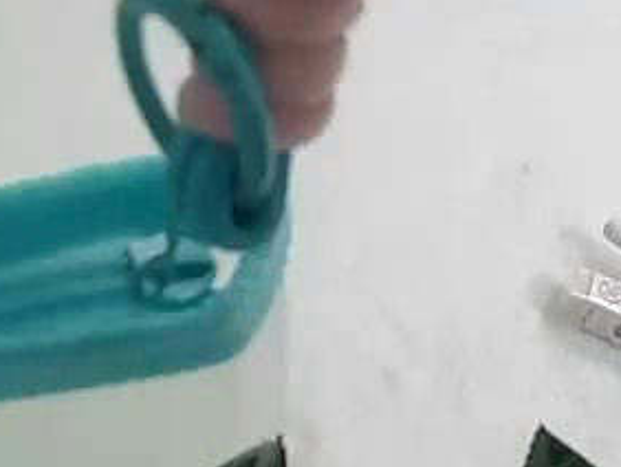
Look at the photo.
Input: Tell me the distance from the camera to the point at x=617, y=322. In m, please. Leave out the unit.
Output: 0.444
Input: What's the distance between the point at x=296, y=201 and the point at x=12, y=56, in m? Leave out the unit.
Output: 0.170
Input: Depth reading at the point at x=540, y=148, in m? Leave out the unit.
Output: 0.521
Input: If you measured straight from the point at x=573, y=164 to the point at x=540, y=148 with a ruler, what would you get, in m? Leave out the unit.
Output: 0.019
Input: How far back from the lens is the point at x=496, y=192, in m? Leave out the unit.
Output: 0.501
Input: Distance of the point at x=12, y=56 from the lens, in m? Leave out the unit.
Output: 0.525
